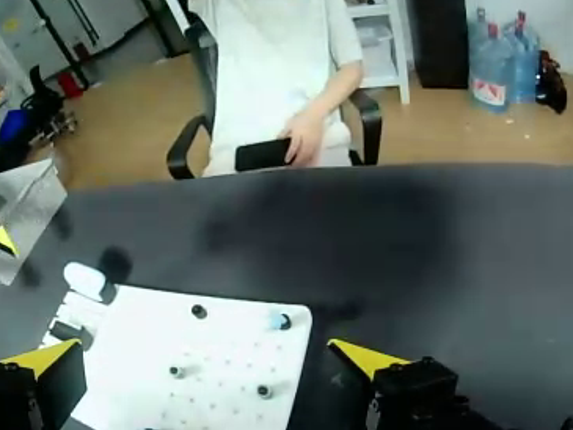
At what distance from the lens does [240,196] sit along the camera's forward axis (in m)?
0.402

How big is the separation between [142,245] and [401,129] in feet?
5.174

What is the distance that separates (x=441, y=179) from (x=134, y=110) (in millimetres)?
3027

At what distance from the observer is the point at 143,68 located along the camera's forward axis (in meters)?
3.755

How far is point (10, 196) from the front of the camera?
58.4cm

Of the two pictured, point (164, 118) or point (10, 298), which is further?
point (164, 118)

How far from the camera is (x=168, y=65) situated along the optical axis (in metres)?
3.463

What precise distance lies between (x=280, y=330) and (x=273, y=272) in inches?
2.56

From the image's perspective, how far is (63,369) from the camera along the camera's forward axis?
0.072 metres

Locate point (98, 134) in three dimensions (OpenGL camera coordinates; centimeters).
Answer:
(-170.3, 78.2, -265.8)

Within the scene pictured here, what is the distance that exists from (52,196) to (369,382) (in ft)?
1.990

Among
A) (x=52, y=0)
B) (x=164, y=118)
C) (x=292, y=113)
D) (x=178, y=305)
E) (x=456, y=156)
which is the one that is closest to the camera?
(x=178, y=305)

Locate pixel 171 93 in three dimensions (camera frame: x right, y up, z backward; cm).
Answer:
(-100.6, 113.6, -278.2)

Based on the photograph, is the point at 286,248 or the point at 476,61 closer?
the point at 286,248

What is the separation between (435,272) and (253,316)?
6.63 inches

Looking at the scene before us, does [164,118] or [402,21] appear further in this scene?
[164,118]

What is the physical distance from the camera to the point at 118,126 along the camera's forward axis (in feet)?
8.606

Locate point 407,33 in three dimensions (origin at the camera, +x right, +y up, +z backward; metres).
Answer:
(0.821, 1.131, -1.791)

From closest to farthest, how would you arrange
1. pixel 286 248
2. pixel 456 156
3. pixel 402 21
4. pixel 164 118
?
pixel 286 248
pixel 456 156
pixel 402 21
pixel 164 118

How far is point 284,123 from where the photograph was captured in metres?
0.827

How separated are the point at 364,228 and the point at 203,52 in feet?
2.887

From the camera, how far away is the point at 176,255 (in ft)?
1.177

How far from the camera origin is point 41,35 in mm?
3383
